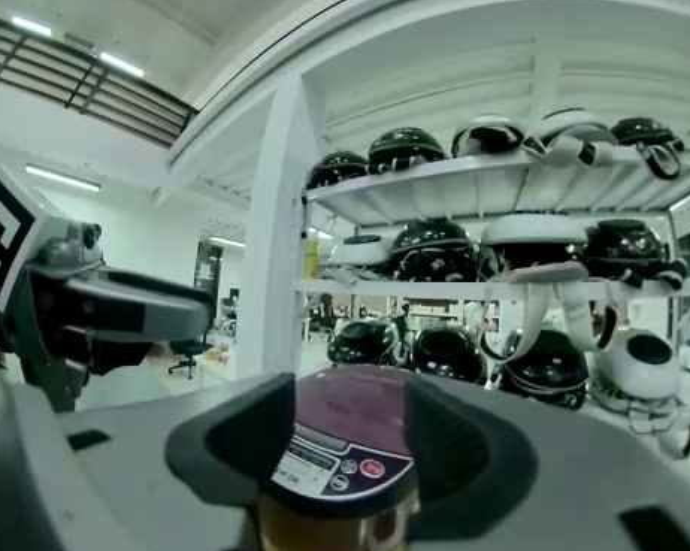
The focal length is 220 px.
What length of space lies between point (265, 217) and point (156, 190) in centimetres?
374.7

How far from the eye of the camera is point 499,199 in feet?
2.868

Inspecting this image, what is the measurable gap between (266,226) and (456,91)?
5.373 feet

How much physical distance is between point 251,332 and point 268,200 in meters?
0.607

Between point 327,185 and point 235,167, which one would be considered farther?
point 235,167

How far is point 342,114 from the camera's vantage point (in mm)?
1638

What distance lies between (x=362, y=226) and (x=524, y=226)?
106.1cm

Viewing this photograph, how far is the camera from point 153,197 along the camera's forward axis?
3089mm

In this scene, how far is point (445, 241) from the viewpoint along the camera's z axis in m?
0.682

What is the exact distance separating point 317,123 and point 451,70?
999 millimetres

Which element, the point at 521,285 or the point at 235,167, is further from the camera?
the point at 235,167

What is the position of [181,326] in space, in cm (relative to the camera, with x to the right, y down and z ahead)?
(-10.8, 3.5, 13.0)

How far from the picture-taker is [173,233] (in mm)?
3426

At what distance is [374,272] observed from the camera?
0.866m

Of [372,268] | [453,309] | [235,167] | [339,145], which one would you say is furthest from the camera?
[453,309]

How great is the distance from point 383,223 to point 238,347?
42.76 inches

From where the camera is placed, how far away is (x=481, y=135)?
1.840 feet

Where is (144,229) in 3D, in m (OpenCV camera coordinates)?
(-3.379, -0.727, 3.019)

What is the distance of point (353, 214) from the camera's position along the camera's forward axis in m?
1.254

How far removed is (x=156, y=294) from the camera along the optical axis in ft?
0.416

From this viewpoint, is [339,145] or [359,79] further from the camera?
[339,145]

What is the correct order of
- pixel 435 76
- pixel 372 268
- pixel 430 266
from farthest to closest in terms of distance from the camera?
pixel 435 76 → pixel 372 268 → pixel 430 266

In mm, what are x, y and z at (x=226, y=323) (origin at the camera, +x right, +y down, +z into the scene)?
(-3172, 1305, 5627)
